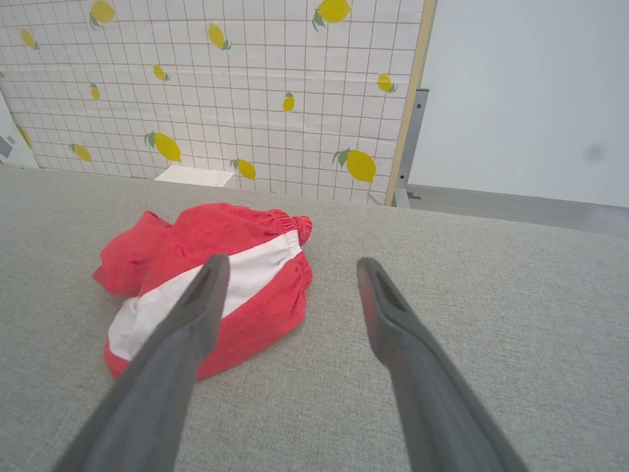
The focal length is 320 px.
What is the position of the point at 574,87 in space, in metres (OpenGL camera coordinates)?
(0.673, 0.386, -0.882)

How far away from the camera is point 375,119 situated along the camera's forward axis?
826 mm

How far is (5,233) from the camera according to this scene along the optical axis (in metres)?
0.32

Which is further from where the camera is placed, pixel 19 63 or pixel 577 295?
pixel 19 63

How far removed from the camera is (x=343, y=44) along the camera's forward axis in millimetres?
738

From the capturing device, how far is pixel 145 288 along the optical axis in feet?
0.62

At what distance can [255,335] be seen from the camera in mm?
220

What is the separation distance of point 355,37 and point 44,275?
0.74m

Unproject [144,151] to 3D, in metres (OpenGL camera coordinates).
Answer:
(-0.541, 0.272, -0.981)

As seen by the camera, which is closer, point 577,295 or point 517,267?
point 577,295

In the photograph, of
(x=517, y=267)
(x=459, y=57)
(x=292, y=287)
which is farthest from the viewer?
(x=459, y=57)

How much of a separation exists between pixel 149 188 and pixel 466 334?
41.3 cm

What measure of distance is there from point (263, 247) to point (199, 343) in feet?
0.49

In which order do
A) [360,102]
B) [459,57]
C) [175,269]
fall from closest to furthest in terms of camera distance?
[175,269] → [360,102] → [459,57]

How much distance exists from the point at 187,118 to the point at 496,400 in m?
0.94

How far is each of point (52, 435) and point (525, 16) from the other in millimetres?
1127

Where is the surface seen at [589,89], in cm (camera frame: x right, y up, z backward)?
(71.0, 37.9, -88.0)

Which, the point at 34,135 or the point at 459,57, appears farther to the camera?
the point at 34,135

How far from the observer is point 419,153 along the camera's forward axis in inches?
41.24

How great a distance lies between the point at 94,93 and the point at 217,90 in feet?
1.32

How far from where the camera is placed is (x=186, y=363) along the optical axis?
0.237ft

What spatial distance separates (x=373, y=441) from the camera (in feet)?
0.63

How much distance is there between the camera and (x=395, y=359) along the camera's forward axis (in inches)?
3.15
